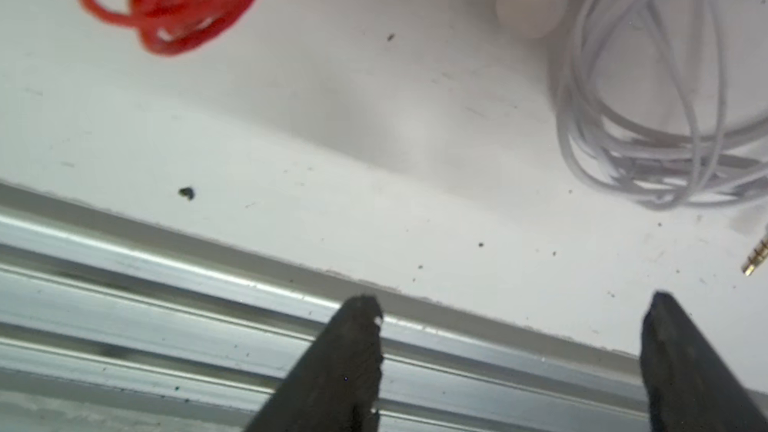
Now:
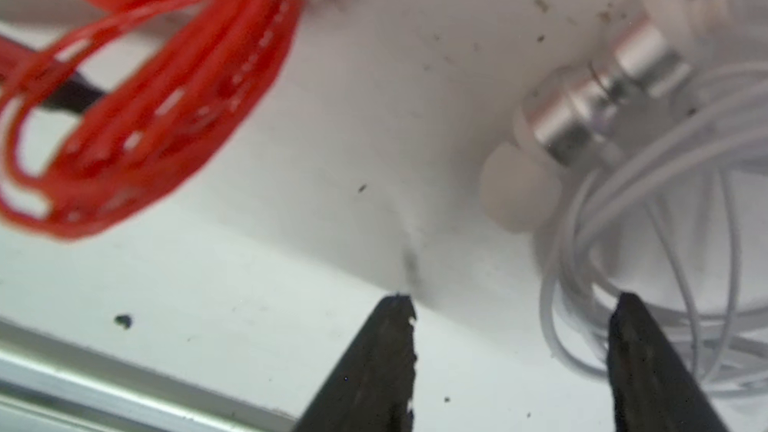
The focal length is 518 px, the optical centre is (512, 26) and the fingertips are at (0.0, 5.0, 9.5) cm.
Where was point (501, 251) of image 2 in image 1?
[519, 87]
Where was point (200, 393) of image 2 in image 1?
[260, 260]
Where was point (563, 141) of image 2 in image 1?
out of view
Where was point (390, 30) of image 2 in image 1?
out of view
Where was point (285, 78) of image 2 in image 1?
out of view
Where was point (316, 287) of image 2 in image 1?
[356, 143]
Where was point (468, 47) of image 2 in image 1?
out of view
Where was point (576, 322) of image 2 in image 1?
[591, 148]
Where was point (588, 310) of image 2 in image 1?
[600, 139]
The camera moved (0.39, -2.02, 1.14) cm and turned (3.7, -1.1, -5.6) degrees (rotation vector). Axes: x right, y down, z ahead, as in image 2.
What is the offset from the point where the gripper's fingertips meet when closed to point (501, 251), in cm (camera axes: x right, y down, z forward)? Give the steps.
Match in image 1: (519, 87)
Lens distortion: small
Corrected for the turn = (519, 87) rotated by (-3.7, 1.1, 5.6) degrees = (521, 122)
Disparity in y = 122 - 251 = -129 px
Pixels from centre = 122 - 26 = 96 px
Depth = (focal length · move down - pixels from centre · move ahead) / disparity = (518 · (-2.02) - 96 · 1.14) / (-129) = (-1046.36 - 109.44) / (-129) = -1155.8 / (-129) = 9.0 cm
Right of the camera ≈ -0.2 cm
Down from the camera ≈ 3.7 cm
From the fingertips = (right, down, depth) - fingertips = (-0.2, 3.7, 9.0) - (0.0, 5.0, 9.5) = (-0.2, -1.3, -0.5) cm
Would the fingertips close on that exact spot? maybe
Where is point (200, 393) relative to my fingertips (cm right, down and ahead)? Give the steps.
Match in image 1: (260, 260)
Lens distortion: small
Corrected for the turn = (260, 260) rotated by (-3.7, 1.1, 5.6) degrees = (241, 273)
Disparity in y = 273 - 393 = -120 px
Pixels from centre = 273 - 26 = 247 px
Depth = (focal length · move down - pixels from centre · move ahead) / disparity = (518 · (-2.02) - 247 · 1.14) / (-120) = (-1046.36 - 281.58) / (-120) = -1327.94 / (-120) = 11.1 cm
Right of the camera ≈ -6.7 cm
Down from the camera ≈ 7.4 cm
From the fingertips = (right, down, depth) - fingertips = (-6.7, 7.4, 11.1) - (0.0, 5.0, 9.5) = (-6.7, 2.4, 1.6) cm
Would the fingertips close on that exact spot? no
